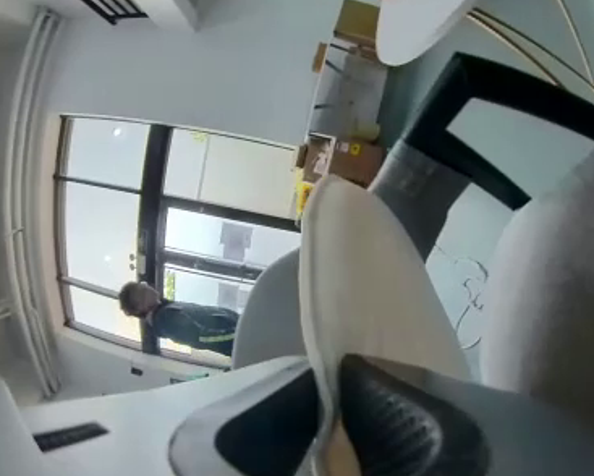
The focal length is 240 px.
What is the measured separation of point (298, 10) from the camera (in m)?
2.315

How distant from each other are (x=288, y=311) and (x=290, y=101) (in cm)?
277.5

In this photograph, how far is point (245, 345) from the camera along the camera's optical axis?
13.95 inches

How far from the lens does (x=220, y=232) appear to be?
3.144m

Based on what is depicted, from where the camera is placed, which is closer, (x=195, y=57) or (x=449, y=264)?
(x=449, y=264)

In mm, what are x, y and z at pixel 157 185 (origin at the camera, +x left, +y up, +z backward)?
(1787, 662, -2953)

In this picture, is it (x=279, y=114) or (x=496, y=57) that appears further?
(x=279, y=114)

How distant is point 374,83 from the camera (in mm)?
2281

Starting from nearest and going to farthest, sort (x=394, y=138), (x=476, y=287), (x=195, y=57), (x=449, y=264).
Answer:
(x=476, y=287)
(x=449, y=264)
(x=394, y=138)
(x=195, y=57)

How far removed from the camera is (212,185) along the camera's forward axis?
3027 millimetres

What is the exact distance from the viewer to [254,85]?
2.517 meters

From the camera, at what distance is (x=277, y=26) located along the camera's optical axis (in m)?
2.357

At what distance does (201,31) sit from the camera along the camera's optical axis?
2.335 m

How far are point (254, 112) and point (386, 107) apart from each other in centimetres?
142.4

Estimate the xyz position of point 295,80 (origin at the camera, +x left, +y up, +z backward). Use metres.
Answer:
(0.055, 1.783, -2.511)

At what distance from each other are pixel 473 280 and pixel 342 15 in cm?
320.5

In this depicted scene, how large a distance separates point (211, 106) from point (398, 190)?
9.631 ft
